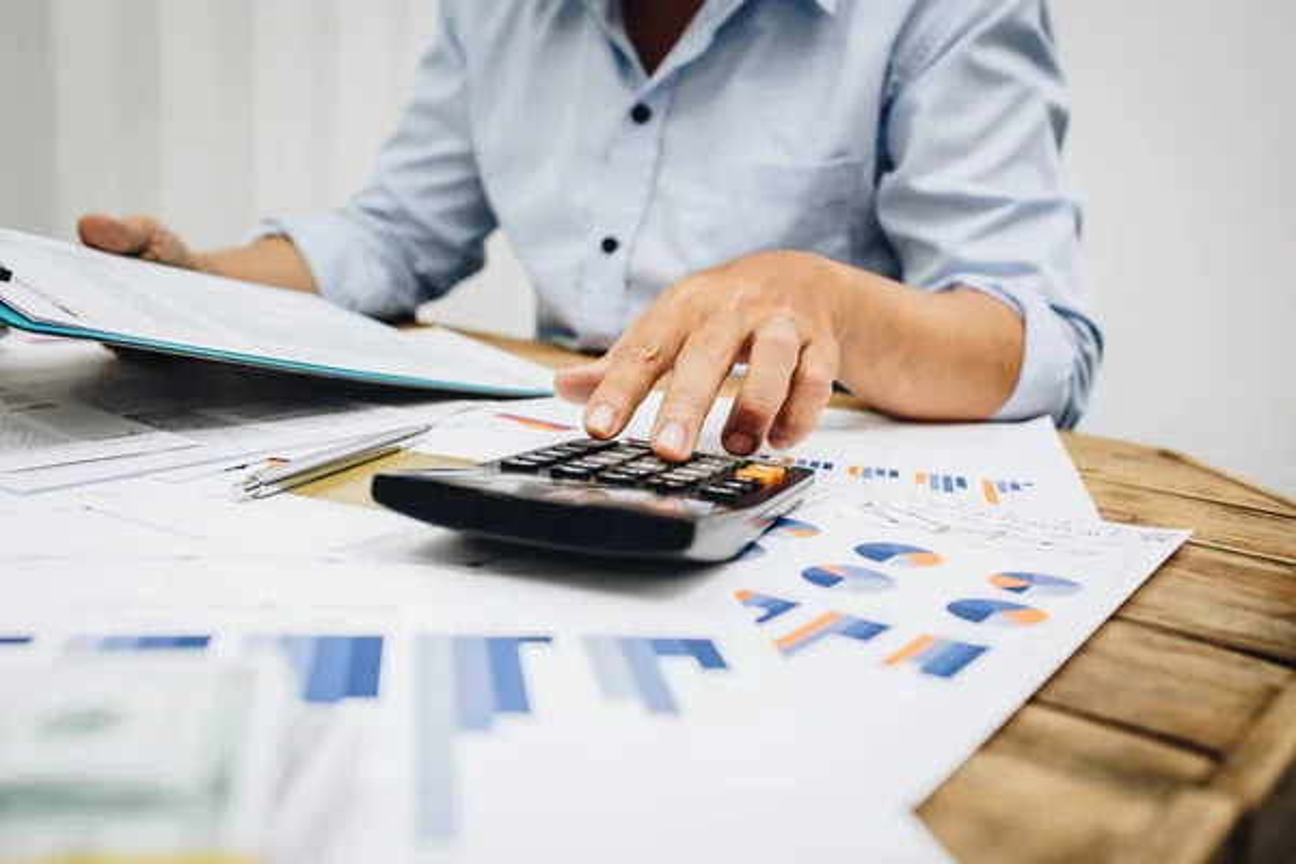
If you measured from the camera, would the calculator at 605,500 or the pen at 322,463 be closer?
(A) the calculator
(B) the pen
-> A
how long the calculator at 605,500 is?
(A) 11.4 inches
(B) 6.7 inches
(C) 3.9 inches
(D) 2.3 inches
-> B
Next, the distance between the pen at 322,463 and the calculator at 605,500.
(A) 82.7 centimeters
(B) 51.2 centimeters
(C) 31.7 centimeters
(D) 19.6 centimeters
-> D
